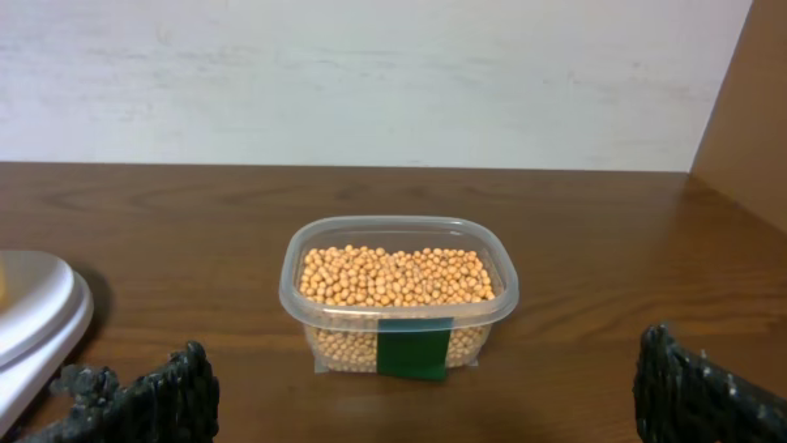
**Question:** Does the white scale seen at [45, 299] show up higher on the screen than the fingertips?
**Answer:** yes

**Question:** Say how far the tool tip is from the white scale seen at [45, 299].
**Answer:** approx 12.6 in

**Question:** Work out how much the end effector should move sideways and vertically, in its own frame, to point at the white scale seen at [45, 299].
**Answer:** left: 10.1 in / down: 3.6 in

